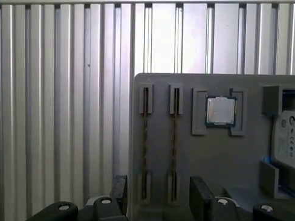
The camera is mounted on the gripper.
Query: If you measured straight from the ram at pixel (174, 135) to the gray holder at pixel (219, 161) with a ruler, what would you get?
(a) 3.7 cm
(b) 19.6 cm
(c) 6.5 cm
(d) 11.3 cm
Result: c
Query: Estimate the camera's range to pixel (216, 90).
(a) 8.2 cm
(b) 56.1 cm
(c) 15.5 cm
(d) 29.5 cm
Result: d
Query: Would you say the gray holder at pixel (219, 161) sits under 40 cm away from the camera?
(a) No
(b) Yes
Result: b
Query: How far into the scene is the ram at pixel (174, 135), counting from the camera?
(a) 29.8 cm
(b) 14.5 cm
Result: a
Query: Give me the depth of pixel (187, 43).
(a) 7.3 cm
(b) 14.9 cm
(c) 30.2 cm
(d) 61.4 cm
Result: c
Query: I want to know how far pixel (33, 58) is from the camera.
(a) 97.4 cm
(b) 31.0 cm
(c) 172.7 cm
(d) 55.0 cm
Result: b
